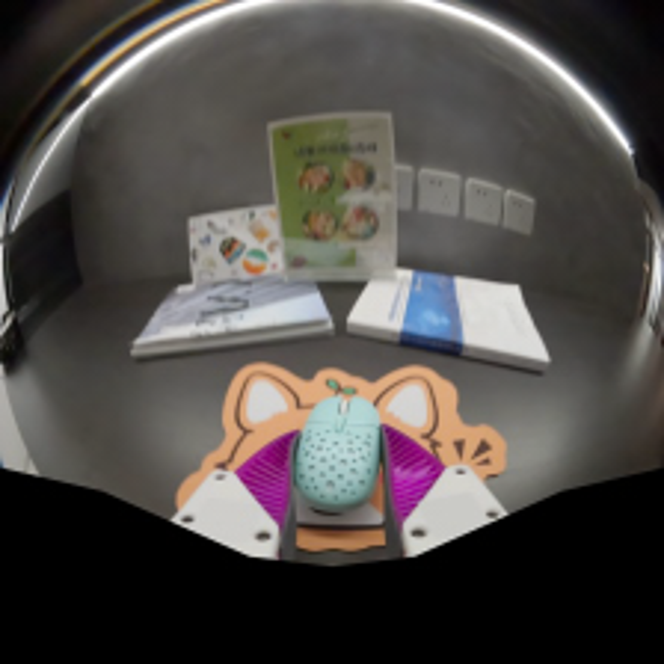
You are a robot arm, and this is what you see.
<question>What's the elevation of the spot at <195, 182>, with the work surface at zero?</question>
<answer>23 cm.</answer>
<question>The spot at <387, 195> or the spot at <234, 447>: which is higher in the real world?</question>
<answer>The spot at <387, 195>.</answer>
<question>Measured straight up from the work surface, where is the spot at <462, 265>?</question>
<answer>3 cm.</answer>
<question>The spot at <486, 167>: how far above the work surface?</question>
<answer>27 cm.</answer>
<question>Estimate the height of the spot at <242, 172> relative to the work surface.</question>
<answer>23 cm.</answer>
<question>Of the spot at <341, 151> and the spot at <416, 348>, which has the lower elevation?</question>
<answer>The spot at <416, 348>.</answer>
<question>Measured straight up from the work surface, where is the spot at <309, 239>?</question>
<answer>9 cm.</answer>
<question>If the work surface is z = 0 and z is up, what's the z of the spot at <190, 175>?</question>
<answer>25 cm.</answer>
